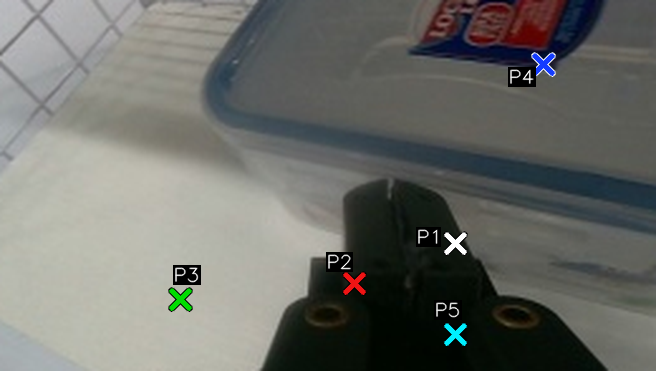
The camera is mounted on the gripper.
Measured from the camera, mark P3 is 6.4 inches away.
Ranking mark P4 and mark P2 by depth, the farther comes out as mark P4.
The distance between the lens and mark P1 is 3.2 inches.
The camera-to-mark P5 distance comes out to 3.1 inches.
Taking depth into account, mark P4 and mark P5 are 2.1 inches apart.
